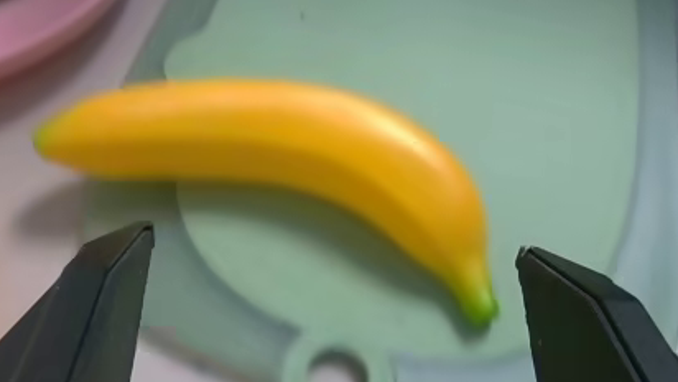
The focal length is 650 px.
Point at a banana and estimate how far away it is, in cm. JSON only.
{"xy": [283, 147], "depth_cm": 20.9}
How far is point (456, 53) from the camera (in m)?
0.274
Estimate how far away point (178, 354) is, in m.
0.205
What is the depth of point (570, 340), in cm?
10.3
